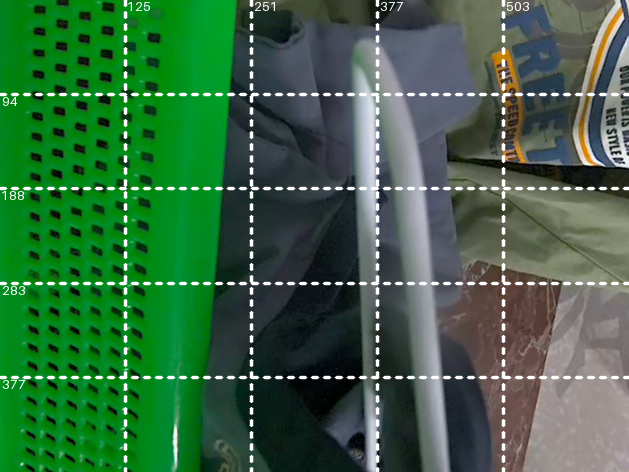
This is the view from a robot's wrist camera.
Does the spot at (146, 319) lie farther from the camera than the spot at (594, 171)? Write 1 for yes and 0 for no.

0

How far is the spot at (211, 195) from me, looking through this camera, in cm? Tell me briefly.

The depth is 20.9 cm.

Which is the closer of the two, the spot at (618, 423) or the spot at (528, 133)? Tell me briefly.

Looks like the spot at (528, 133).

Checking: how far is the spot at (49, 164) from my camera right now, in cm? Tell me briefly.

It's 24.4 cm away.

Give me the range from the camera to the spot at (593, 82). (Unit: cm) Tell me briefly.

Estimated at 30.9 cm.

